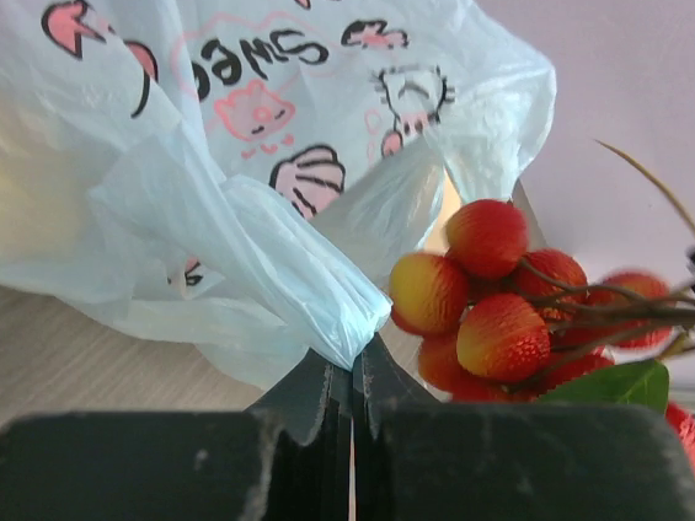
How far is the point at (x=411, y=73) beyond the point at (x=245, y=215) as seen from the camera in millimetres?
161
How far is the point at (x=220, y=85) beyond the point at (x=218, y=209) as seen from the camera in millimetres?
112
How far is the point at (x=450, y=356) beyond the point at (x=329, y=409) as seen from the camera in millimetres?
126
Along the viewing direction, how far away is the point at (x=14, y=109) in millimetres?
172
